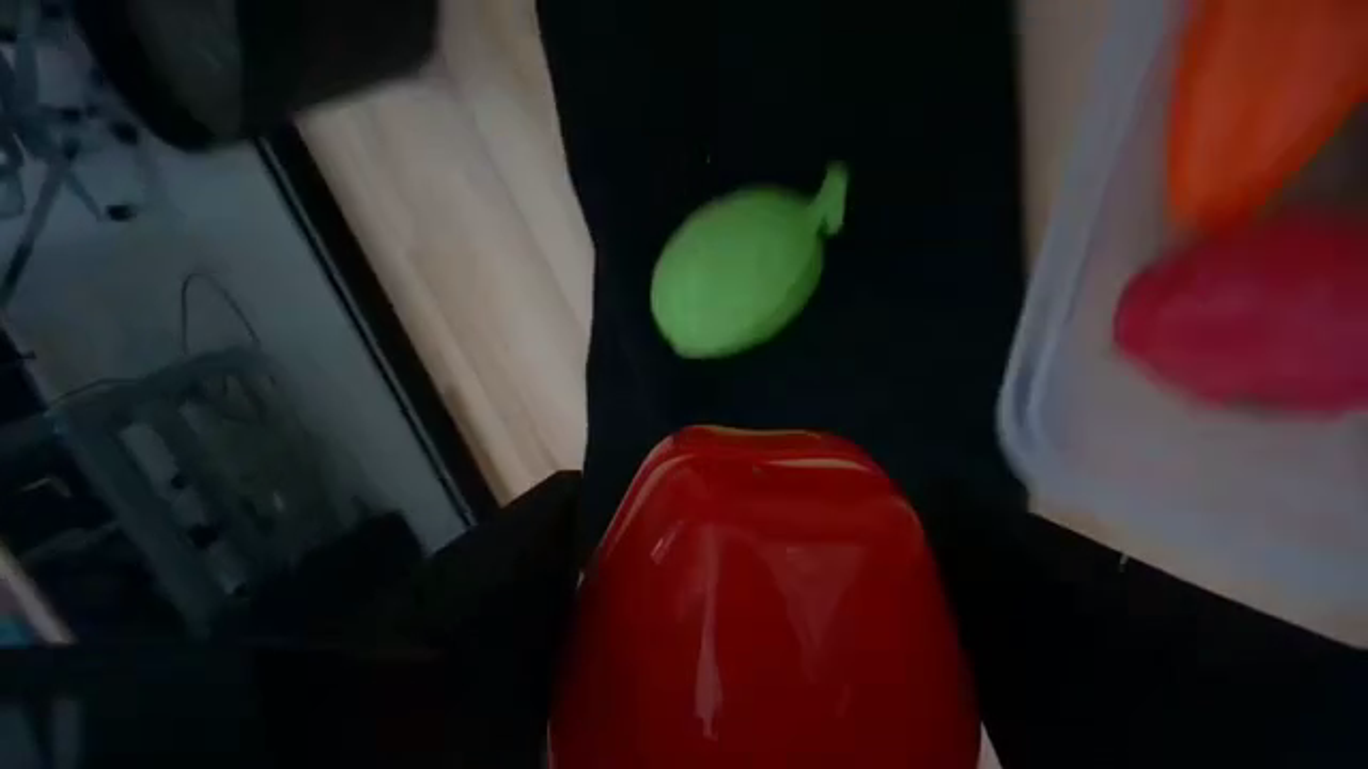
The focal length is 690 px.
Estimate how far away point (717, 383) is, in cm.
27.8
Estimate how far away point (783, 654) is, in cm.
7.5
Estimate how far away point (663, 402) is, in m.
0.284
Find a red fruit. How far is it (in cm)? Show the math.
Position in the image: (1242, 317)
Edges: (1240, 229), (1240, 404)
Size in pixels = 404 - 229 = 175 px
Actual size ≈ 3.9 cm
Depth = focal length * actual size / size in pixels = 690 * 3.9 / 175 = 15.4 cm
